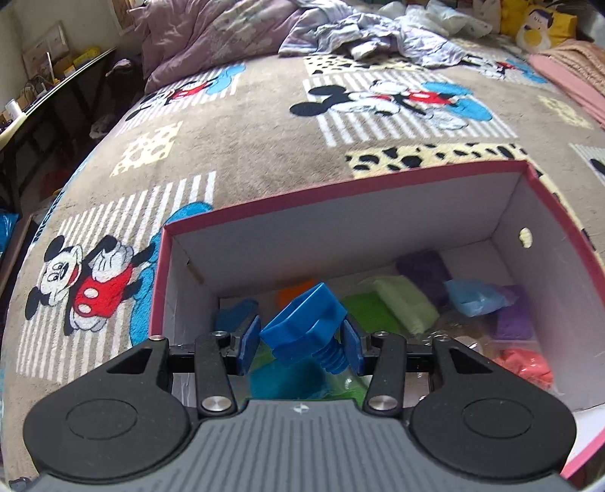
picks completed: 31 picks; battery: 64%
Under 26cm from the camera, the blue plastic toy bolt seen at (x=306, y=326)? Yep
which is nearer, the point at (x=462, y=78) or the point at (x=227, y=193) The point at (x=227, y=193)
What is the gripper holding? It is holding a blue plastic piece that looks like a toy bolt.
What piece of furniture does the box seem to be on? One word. Bed
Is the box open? Yes, the box is open at the top.
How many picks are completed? 31 picks have been completed.
